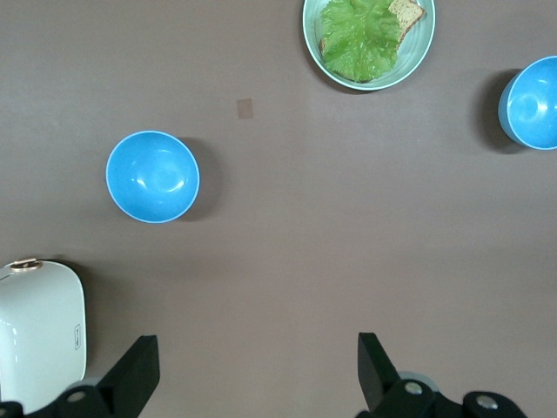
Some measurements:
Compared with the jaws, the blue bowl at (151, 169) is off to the left.
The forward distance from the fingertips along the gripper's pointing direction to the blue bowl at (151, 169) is 374 mm.
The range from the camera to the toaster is 460 mm.
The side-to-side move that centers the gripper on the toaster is 317 mm to the left.
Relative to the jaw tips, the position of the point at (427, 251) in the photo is higher.
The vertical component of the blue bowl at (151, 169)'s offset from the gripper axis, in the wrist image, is 98 mm up.
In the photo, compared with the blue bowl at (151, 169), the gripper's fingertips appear lower.
